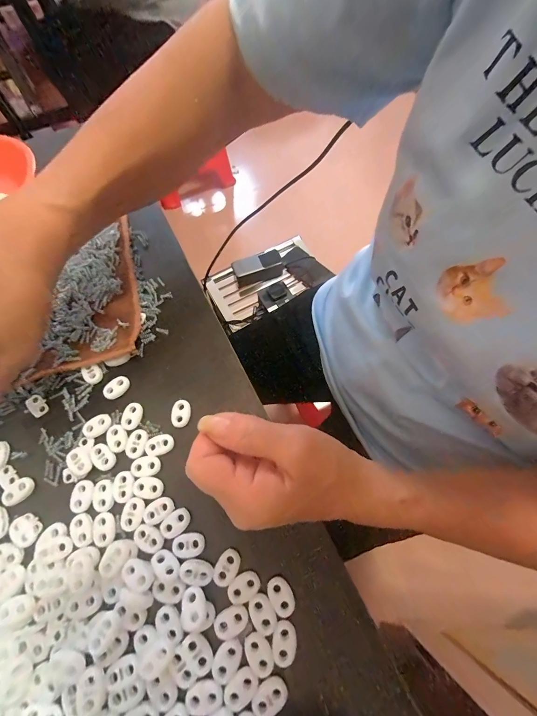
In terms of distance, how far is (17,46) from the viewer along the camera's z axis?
82.4 cm

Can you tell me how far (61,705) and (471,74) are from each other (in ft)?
1.441

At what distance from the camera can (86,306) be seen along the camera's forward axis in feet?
0.964

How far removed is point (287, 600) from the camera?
204 mm

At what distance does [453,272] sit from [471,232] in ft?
0.092

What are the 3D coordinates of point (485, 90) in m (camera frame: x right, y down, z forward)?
(0.118, -0.145, 0.165)

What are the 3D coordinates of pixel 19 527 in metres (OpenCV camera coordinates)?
(-0.184, 0.125, 0.225)

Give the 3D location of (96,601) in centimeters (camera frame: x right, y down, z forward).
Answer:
(-11.6, 16.4, 20.6)

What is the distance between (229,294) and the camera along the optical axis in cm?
82.7

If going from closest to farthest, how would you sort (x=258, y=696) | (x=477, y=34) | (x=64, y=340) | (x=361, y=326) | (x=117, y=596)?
(x=477, y=34), (x=258, y=696), (x=117, y=596), (x=64, y=340), (x=361, y=326)

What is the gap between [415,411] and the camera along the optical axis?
11.64 inches

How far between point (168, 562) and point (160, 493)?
0.151 ft

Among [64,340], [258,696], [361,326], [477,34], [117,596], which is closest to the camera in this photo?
[477,34]

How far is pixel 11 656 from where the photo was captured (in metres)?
0.191

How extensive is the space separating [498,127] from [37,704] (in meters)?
0.432

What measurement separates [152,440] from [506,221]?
0.950 ft

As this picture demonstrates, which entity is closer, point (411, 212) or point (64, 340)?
point (411, 212)

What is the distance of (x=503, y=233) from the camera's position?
0.191m

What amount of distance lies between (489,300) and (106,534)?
315 millimetres

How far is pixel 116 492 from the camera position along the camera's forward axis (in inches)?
9.12

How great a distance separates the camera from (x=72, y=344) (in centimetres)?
28.0

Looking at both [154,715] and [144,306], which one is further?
[144,306]

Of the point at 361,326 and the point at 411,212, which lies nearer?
the point at 411,212
